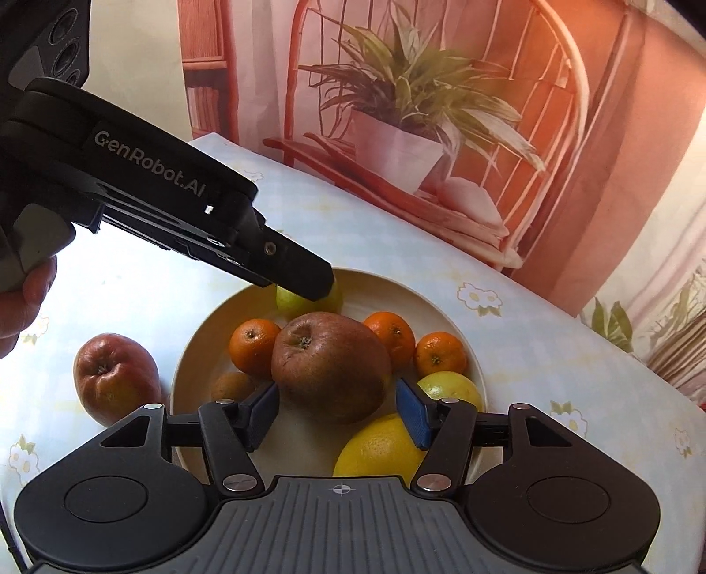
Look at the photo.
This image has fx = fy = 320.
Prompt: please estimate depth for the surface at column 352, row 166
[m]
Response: 0.456 m

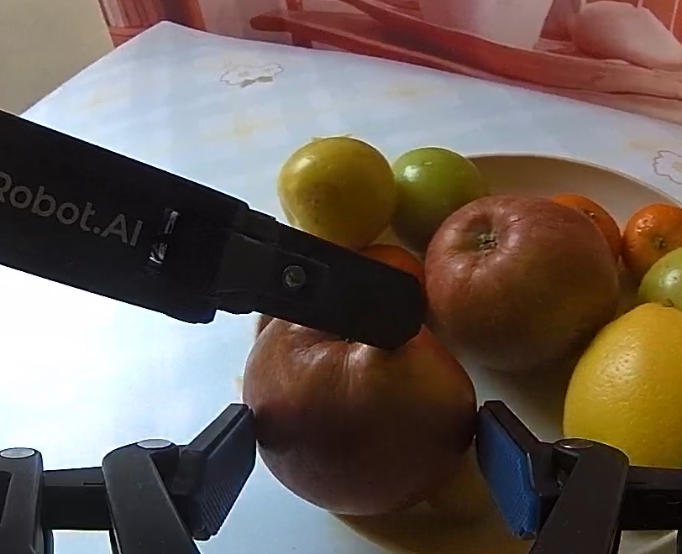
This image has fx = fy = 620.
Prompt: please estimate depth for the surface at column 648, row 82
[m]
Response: 0.419 m

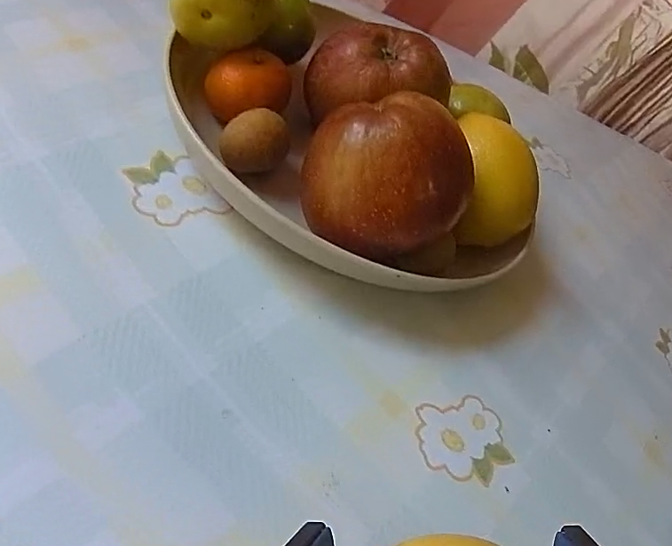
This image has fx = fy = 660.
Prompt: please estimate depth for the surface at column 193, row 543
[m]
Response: 0.173 m

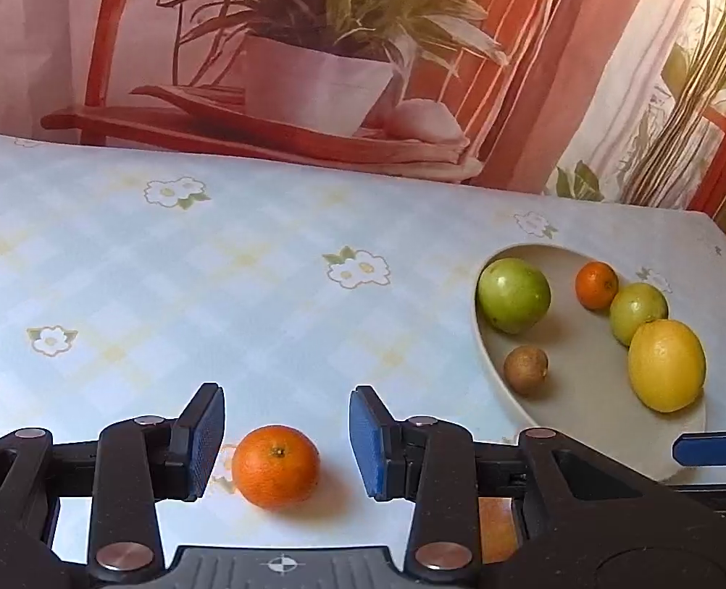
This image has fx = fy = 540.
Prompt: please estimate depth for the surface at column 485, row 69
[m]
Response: 0.502 m

